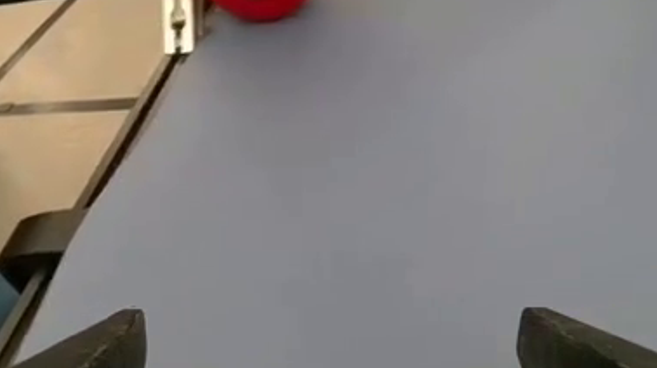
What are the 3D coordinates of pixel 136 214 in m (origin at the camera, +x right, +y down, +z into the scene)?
(-0.085, 0.013, 0.240)

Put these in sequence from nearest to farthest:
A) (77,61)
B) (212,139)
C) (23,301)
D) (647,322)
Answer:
(647,322) < (23,301) < (212,139) < (77,61)

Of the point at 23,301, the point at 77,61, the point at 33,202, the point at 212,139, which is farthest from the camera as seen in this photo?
the point at 77,61

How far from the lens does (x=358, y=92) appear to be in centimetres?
28.3

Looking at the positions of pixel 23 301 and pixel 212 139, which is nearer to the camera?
pixel 23 301

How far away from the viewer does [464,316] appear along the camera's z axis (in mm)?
183

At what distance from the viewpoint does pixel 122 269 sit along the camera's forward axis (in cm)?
21.8

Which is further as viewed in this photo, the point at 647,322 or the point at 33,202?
the point at 33,202

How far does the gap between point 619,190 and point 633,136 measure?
32 mm

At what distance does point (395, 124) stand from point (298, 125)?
46 mm

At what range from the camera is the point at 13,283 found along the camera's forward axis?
23.2cm

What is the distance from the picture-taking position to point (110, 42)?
220.1 cm

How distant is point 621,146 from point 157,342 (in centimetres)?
19.1

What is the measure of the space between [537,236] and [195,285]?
125 millimetres

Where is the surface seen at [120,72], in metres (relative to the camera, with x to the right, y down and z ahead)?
(-0.752, -0.403, 2.009)

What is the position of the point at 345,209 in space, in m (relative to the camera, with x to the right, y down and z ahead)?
(0.006, 0.010, 0.226)

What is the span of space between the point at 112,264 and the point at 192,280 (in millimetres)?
37

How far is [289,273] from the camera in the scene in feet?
0.68

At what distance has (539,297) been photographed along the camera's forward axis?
0.18 m

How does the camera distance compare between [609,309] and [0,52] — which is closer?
[609,309]

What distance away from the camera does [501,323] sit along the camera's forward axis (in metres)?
0.18

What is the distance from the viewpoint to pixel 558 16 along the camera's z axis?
0.30 meters
